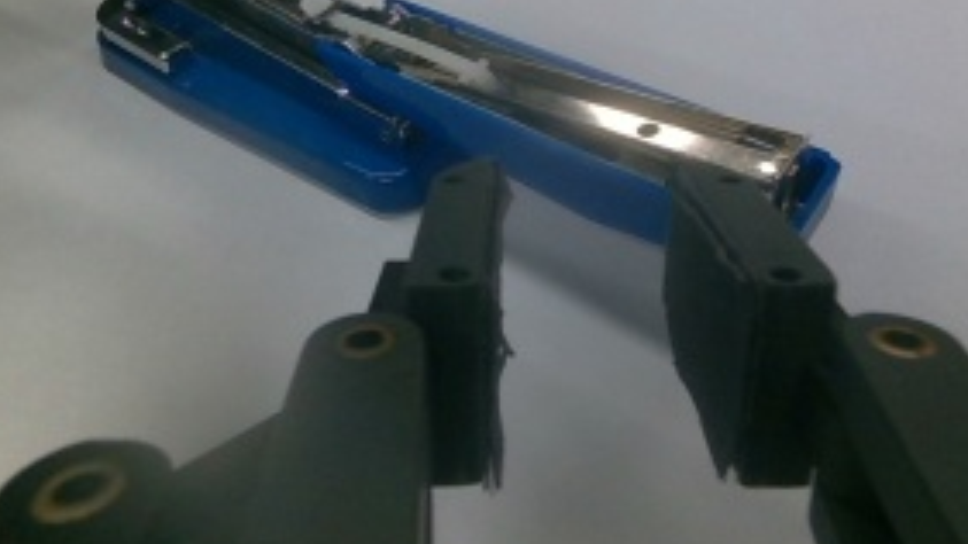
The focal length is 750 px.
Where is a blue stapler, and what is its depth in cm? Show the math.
Pixel: (380, 94)
Edges: (413, 206), (479, 29)
Size in pixels = √((479 − 413)² + (206 − 29)²) = 189 px
Real size ≈ 4.3 cm
Depth = focal length × real size ÷ size in pixels = 750 × 4.3 ÷ 189 = 17.1 cm
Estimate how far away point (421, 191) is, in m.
0.175
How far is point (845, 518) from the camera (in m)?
0.065
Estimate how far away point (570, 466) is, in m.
0.131
